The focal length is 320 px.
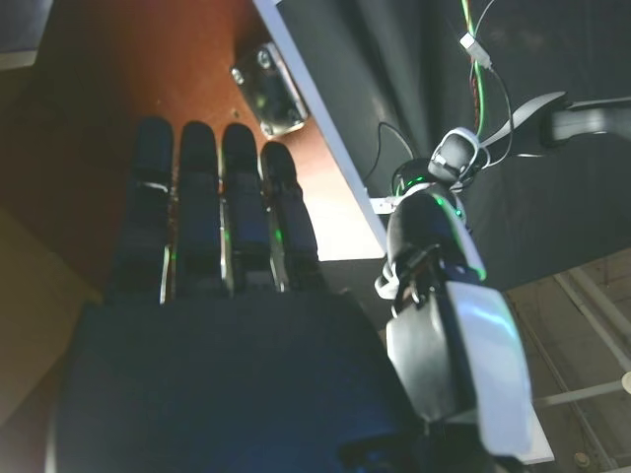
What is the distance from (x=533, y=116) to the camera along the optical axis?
495 mm

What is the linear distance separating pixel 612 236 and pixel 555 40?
2.015ft

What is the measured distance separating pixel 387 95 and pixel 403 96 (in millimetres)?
40

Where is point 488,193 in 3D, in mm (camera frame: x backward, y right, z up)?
(-867, 478, 169)

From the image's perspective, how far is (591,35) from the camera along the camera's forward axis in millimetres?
689

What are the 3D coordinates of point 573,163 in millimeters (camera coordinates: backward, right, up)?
(-829, 703, 251)

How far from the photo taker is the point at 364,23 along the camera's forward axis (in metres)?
0.675

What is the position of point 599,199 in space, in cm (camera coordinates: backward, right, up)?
(-87.2, 82.2, 15.9)

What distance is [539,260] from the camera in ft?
3.179

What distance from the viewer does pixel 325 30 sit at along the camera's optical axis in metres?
0.678

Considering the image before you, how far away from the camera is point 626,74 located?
2.379 feet

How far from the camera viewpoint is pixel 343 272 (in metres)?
0.965

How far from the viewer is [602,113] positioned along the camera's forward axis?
1.469 ft

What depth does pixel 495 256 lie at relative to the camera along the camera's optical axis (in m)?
0.960

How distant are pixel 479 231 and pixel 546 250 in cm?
24.4

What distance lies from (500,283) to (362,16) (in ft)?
2.825

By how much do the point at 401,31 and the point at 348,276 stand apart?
2.119ft

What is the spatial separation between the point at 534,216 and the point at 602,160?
22.4 cm
